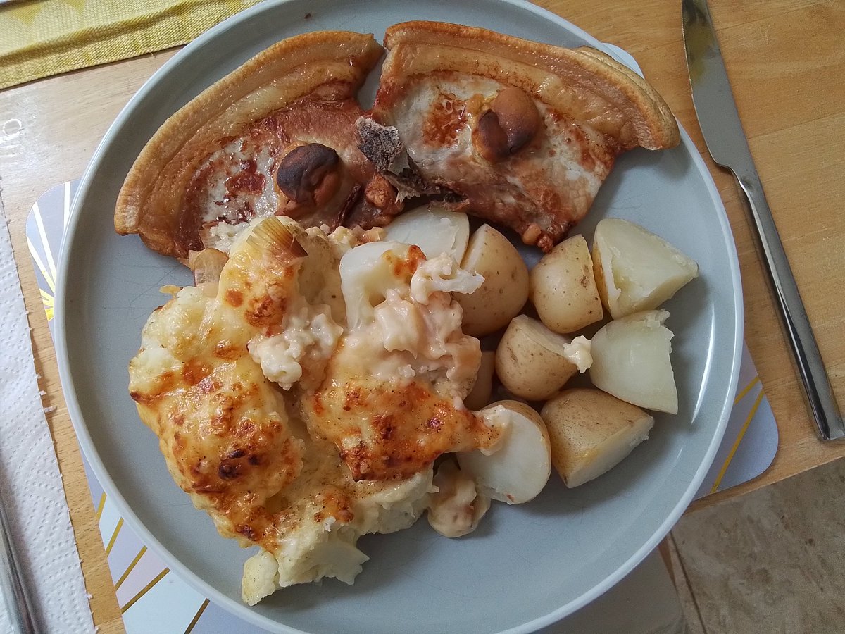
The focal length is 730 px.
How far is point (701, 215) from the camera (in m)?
0.301
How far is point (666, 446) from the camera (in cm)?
30.0
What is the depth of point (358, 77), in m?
0.307
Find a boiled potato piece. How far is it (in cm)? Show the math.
Location: (496, 282)
Edges: (489, 333), (494, 230)
Size in the image = √((494 - 489)² + (333 - 230)²) = 103 px
Real size ≈ 4.1 cm
Depth = focal length × real size / size in the image = 730 × 4.1 / 103 = 29.1 cm
